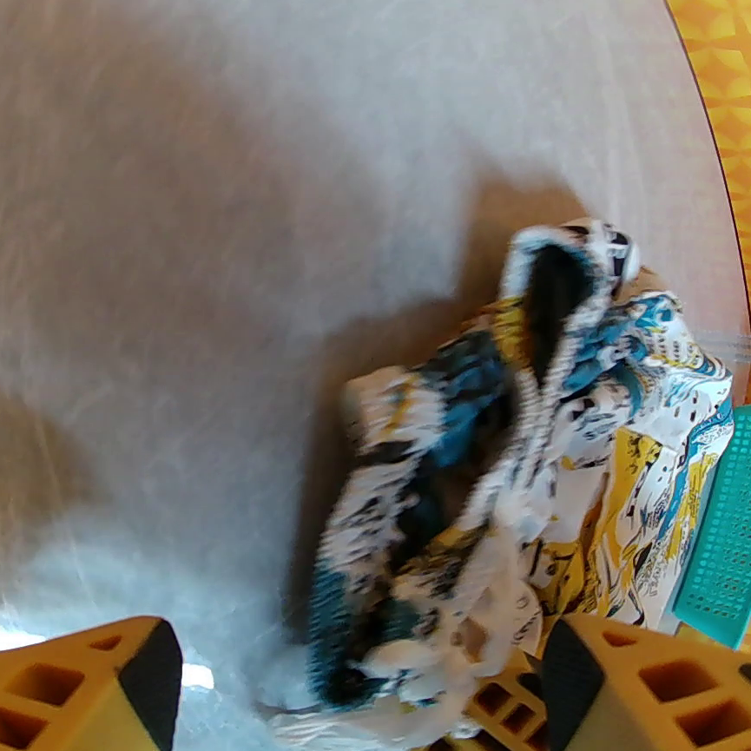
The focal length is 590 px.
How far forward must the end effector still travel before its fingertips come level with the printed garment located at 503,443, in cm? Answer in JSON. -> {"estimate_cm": 6.2}
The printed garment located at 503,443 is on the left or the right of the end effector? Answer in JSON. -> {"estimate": "right"}
